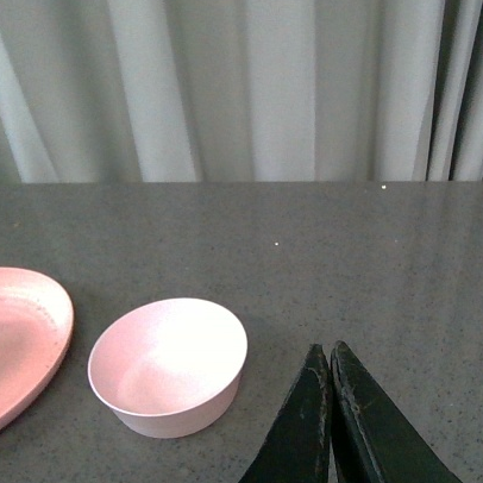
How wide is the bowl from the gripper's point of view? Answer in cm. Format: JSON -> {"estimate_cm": 12}
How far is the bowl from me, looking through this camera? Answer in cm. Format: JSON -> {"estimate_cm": 40}
